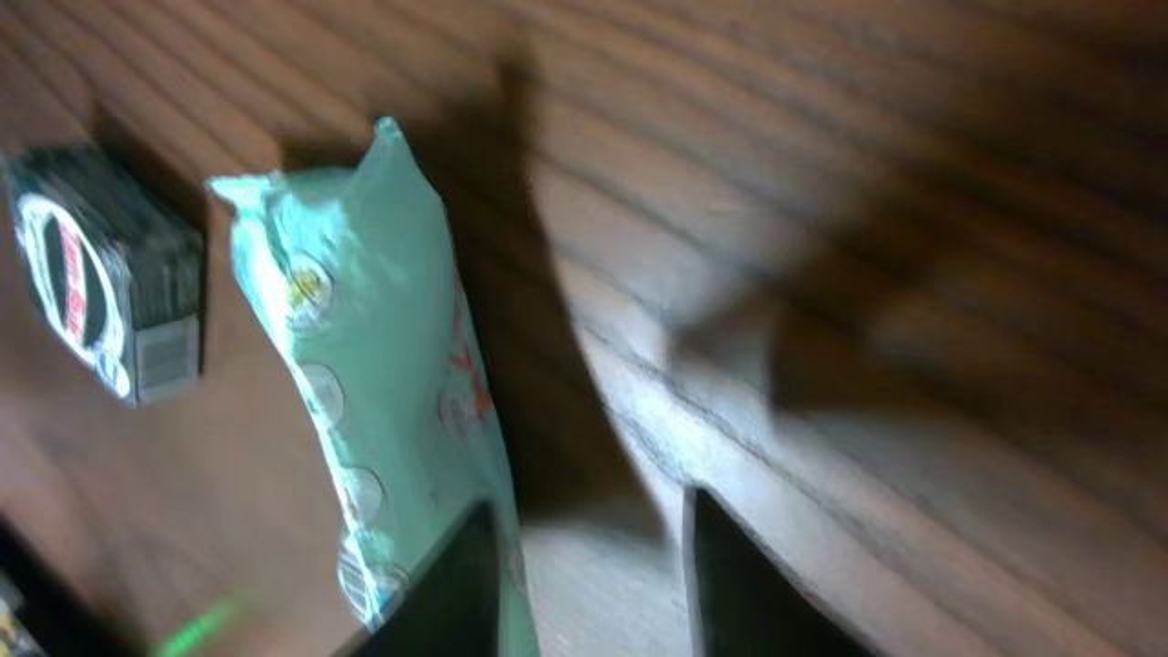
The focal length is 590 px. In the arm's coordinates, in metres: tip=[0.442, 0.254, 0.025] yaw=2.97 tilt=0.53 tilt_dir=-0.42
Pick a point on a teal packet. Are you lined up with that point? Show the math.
Teal packet: at (342, 252)
Where the gripper would land: (655, 454)
Error right in the image ≈ -0.042 m
Error up in the image ≈ 0.043 m
Image right, in the arm's axes = (cos(yaw), sin(yaw)) = (cos(2.97), sin(2.97)) = (-0.985, 0.171)
Image up, in the arm's axes = (-sin(yaw), cos(yaw)) = (-0.171, -0.985)
Move = error right × image right + error up × image up = -0.042 × (-0.985, 0.171) + 0.043 × (-0.171, -0.985) = (0.034, -0.050) m
New position = tip + move = (0.442, 0.254) + (0.034, -0.050) = (0.476, 0.204) m
Length of the move = √(0.034² + (-0.050)²) = 0.060 m
Lined up (within 0.02 m)? 0.060 ≥ 0.02, so no
